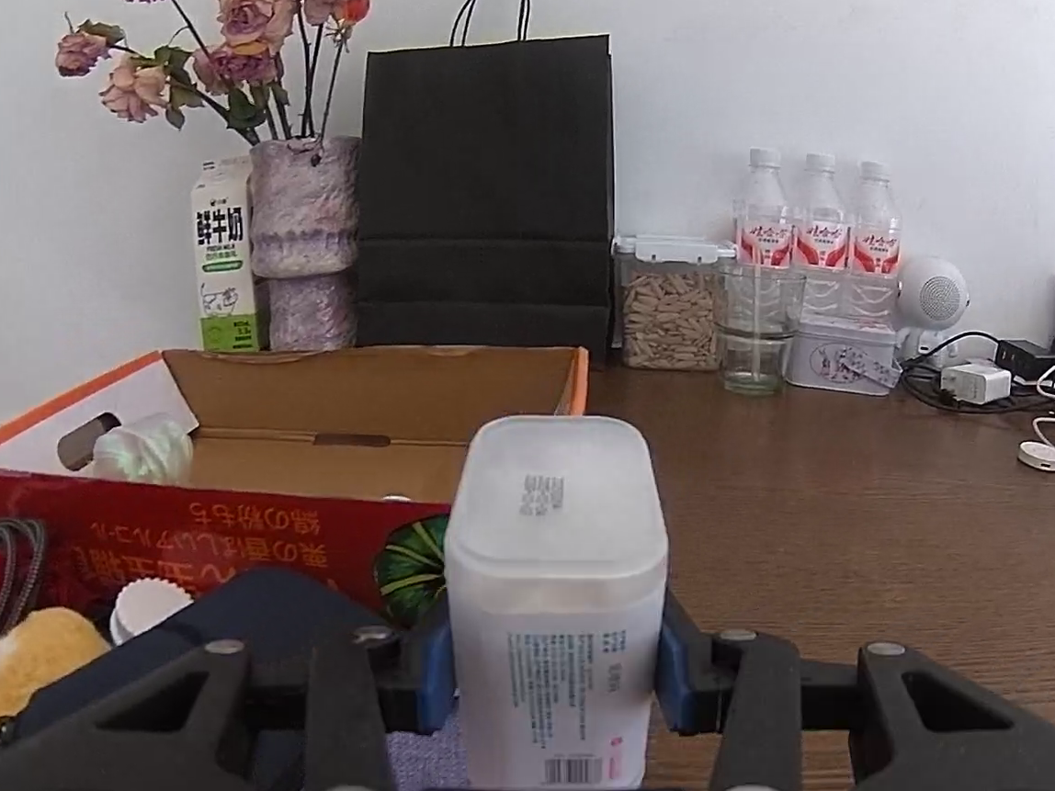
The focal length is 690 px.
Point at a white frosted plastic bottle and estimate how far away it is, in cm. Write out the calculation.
Position in the image: (555, 570)
Edge pixels: (448, 603), (663, 603)
Span in the image = 663 - 448 = 215 px
True span ≈ 3.4 cm
Depth = focal length · true span / span in the image = 690 · 3.4 / 215 = 10.9 cm
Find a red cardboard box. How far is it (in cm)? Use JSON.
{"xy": [261, 514], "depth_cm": 24.2}
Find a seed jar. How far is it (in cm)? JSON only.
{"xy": [670, 312], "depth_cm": 63.6}
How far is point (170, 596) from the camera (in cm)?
25.0
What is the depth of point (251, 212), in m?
0.68
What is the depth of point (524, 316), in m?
0.65
